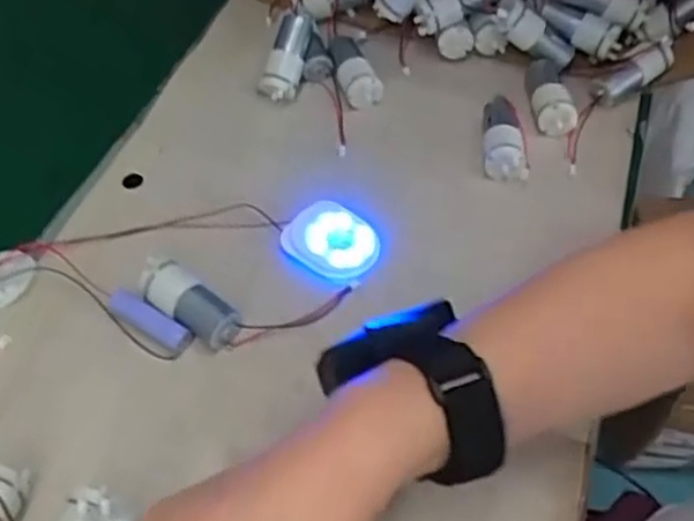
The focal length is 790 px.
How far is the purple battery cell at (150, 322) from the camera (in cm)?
44.1
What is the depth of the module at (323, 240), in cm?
48.5
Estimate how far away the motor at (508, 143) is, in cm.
53.3
